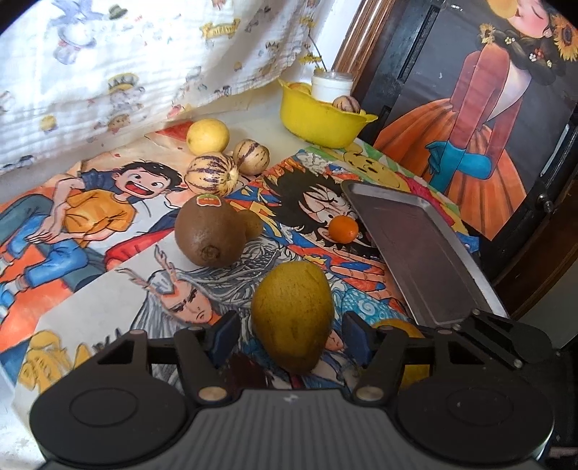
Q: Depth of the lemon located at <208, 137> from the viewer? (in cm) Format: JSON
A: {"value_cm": 31}
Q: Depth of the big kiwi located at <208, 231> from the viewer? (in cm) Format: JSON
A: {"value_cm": 18}
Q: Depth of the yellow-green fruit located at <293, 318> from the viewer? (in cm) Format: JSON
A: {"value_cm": 15}
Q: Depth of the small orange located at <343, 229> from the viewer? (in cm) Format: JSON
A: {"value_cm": 29}
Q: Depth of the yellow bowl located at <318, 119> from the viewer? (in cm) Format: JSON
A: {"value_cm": 46}
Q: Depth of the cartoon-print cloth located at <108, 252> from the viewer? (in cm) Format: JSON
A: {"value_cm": 18}
